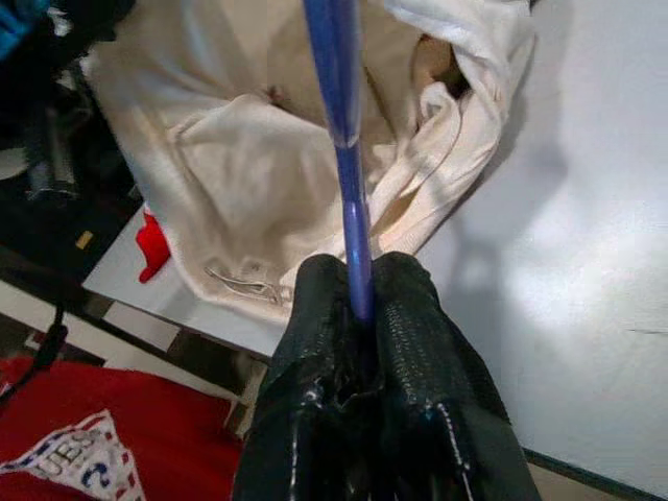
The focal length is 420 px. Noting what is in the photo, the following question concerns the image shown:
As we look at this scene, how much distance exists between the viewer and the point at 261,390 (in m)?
0.064

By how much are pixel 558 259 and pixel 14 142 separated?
21.5cm

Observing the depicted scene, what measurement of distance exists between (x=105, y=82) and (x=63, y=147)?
3.1 cm

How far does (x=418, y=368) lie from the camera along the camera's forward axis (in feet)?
0.197

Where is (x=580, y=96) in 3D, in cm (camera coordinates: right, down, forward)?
(11.7, -7.1, 19.9)

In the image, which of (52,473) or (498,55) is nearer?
(498,55)

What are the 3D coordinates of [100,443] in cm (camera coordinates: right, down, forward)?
(-29.0, 24.2, 51.1)

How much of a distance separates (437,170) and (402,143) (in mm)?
42

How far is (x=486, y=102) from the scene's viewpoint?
0.212m

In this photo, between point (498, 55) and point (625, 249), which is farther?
point (498, 55)

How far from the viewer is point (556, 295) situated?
149 millimetres

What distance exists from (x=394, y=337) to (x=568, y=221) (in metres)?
0.130

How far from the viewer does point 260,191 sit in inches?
8.61

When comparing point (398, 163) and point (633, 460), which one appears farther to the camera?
point (398, 163)

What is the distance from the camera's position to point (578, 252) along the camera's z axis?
15.4 cm

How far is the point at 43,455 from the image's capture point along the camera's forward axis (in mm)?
463

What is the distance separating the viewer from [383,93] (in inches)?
9.35

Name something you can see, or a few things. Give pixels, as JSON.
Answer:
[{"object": "purple wire", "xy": [336, 93]}]
